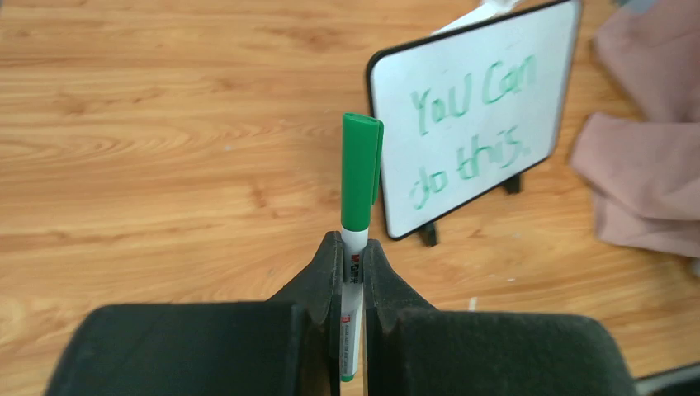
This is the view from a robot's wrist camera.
How far should the green cap near column 363, row 128 move left/right, up/down and forward/back, in the camera's frame, to reach where the board near column 467, row 84 is? Give it in metres.
0.112 to the right, 0.099 up, 0.261 forward
Is the width of the green cap near column 363, row 128 smaller than 0.029 metres?
Yes.
